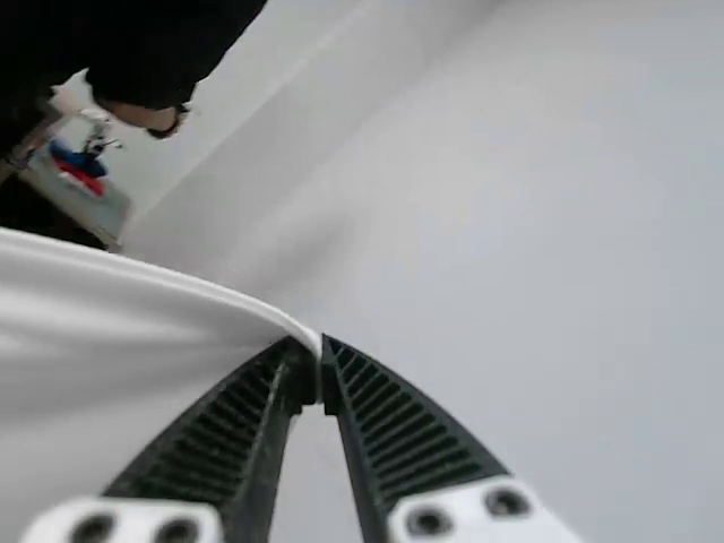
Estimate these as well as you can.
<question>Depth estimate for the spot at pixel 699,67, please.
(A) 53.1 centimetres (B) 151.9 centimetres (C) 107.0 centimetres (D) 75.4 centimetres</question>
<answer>A</answer>
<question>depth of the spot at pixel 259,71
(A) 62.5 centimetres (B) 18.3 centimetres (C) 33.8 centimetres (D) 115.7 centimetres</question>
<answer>D</answer>
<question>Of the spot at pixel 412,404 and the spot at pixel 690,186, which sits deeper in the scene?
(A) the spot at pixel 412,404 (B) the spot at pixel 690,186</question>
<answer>B</answer>
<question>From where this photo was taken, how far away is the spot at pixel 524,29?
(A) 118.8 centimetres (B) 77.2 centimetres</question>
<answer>B</answer>
